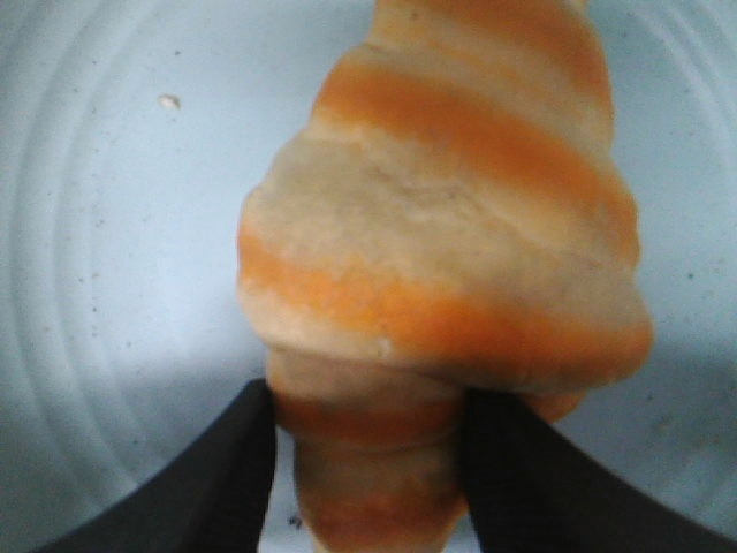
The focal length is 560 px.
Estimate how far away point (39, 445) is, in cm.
12.8
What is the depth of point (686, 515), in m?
0.141
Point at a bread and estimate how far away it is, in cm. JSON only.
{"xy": [439, 244], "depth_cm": 8.8}
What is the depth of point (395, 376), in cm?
9.4
